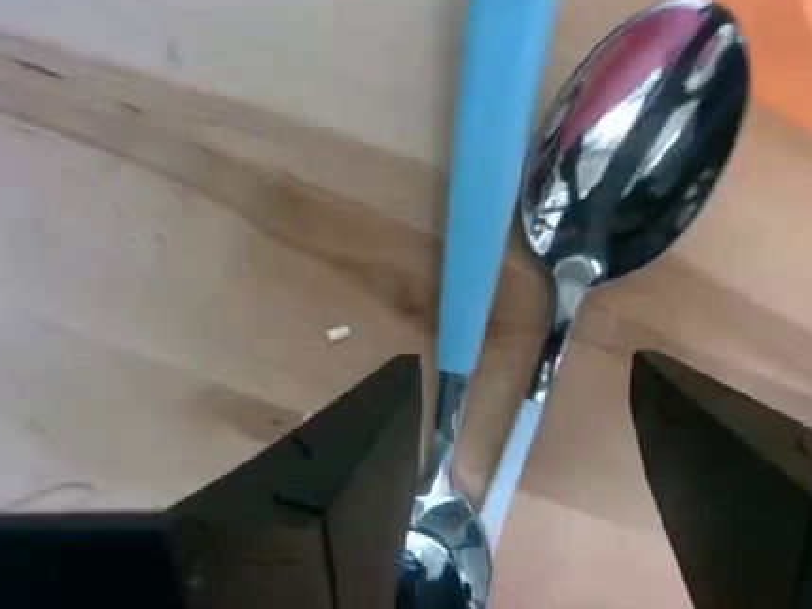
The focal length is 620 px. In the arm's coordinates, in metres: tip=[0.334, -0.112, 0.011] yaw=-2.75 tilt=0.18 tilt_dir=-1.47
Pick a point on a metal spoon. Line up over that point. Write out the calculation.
Metal spoon: at (642, 123)
Spot straight below the gripper: (530, 357)
Error right in the picture ≈ 0.016 m
Error up in the picture ≈ 0.046 m
Picture right, in the arm's axes = (cos(yaw), sin(yaw)) = (cos(-2.75), sin(-2.75)) = (-0.924, -0.382)
Picture up, in the arm's axes = (-sin(yaw), cos(yaw)) = (0.382, -0.924)
Move = error right × picture right + error up × picture up = 0.016 × (-0.924, -0.382) + 0.046 × (0.382, -0.924) = (0.003, -0.049) m
Goal = tip + move = (0.334, -0.112) + (0.003, -0.049) = (0.337, -0.161) m
Length of the move = √(0.003² + (-0.049)²) = 0.049 m
Lined up before moving (within 0.02 m)? 0.049 ≥ 0.02, so no
